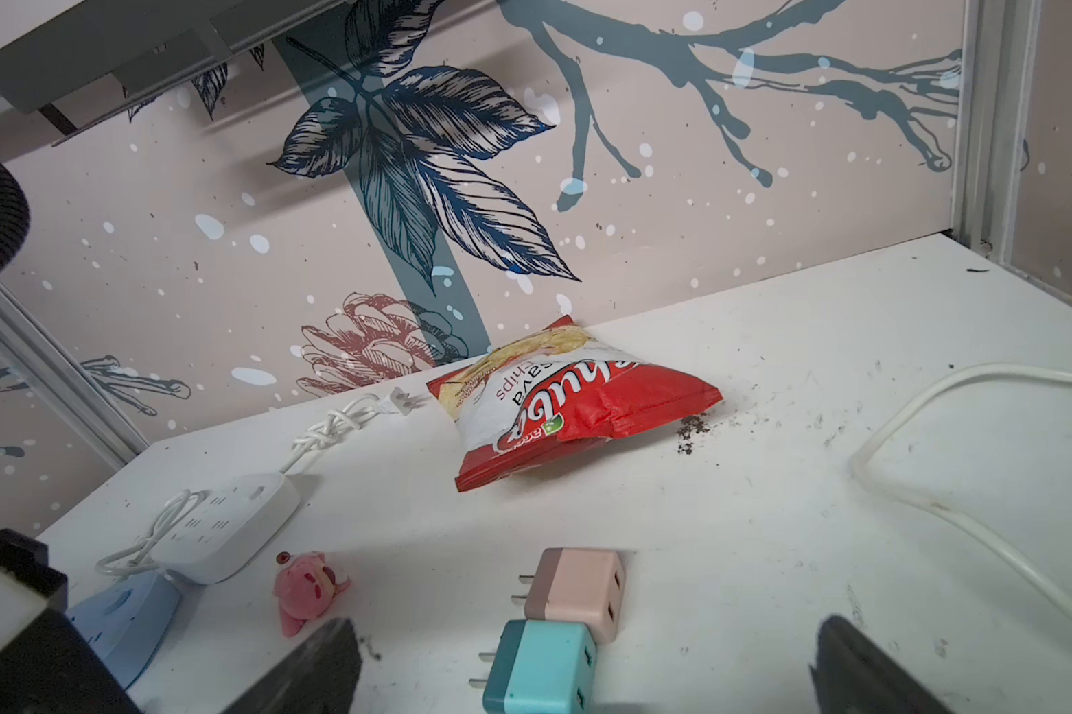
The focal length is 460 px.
Measure the width of the pink socket from the image.
(A) 0.025 m
(B) 0.007 m
(C) 0.013 m
(D) 0.049 m
Answer: (D)
Find the real distance, not the image one, between the pink socket near (576, 589) and the blue socket block near (540, 680).
(A) 0.021 m
(B) 0.030 m
(C) 0.044 m
(D) 0.064 m
Answer: (C)
Which is at less depth: the blue socket block near (540, 680) or the pink socket?
(A) the blue socket block
(B) the pink socket
Answer: (A)
